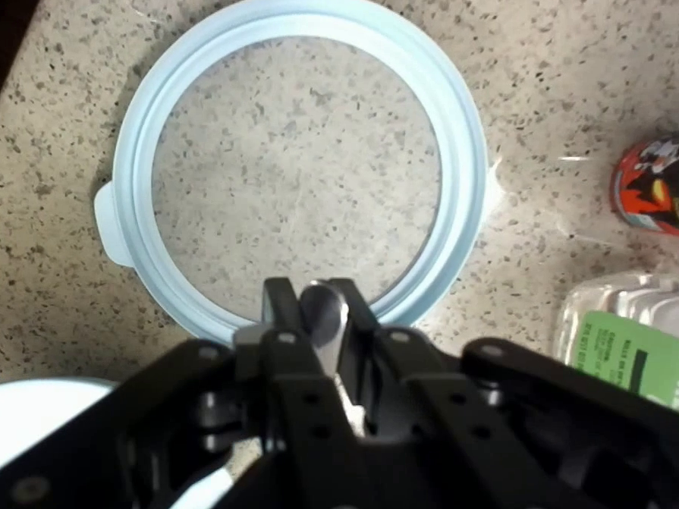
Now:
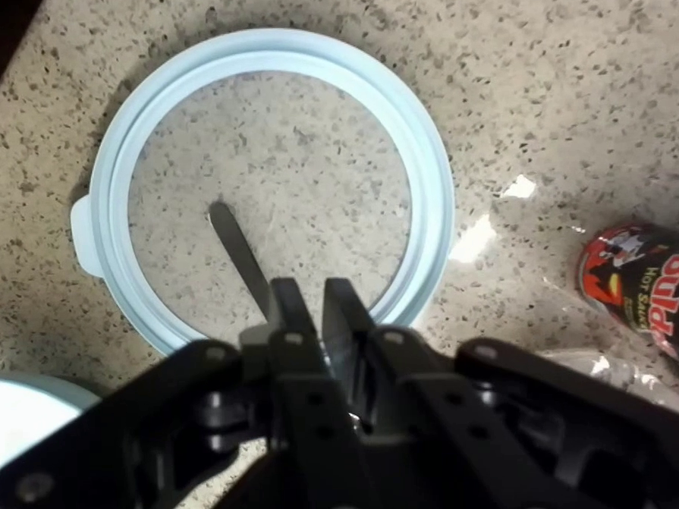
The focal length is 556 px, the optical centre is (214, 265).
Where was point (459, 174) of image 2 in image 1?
[481, 112]
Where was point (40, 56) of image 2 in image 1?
[44, 53]
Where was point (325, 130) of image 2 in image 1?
[342, 88]
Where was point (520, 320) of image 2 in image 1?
[562, 252]
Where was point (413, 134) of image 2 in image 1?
[430, 78]
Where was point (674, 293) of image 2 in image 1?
out of view
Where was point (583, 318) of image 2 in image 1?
[624, 241]
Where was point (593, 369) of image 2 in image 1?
[640, 285]
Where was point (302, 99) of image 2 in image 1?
[314, 60]
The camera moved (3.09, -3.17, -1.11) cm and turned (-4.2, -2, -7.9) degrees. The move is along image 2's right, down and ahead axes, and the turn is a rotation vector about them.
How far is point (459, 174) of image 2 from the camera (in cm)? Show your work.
In image 1: (481, 112)
Lens distortion: small
Without the rotation = (481, 112) rotated by (4.2, 2, 7.9) degrees = (533, 106)
Parallax in x = 533 - 459 = 74 px
Pixels from centre = 533 - 214 = 319 px
Depth = (focal length * move right - pixels from centre * move ahead) / parallax = (556 * 3.09 - 319 * (-1.11)) / 74 = (1718.04 - (-354.09)) / 74 = 2072.13 / 74 = 28.0 cm
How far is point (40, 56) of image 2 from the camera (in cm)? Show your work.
In image 1: (44, 53)
Lens distortion: small
Without the rotation = (44, 53) rotated by (4.2, 2, 7.9) degrees = (94, -14)
Parallax in y = -14 - 56 = -70 px
Pixels from centre = -14 - 265 = -279 px
Depth = (focal length * move down - pixels from centre * move ahead) / parallax = (556 * (-3.17) - (-279) * (-1.11)) / (-70) = (-1762.52 - 309.69) / (-70) = -2072.21 / (-70) = 29.6 cm
